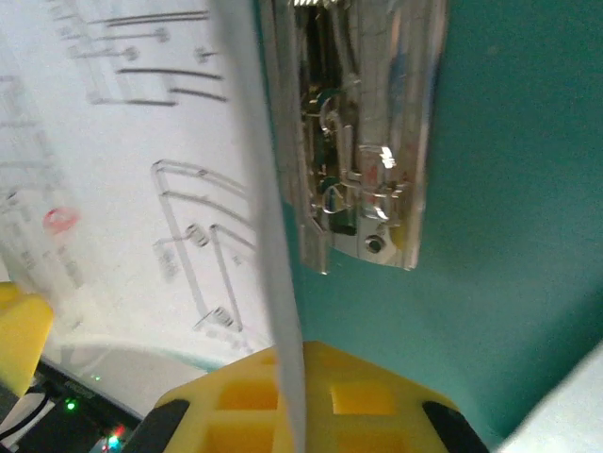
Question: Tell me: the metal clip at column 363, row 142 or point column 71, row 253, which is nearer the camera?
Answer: the metal clip at column 363, row 142

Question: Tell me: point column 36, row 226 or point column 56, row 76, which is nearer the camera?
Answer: point column 56, row 76

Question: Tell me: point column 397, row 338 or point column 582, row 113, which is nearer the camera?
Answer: point column 582, row 113

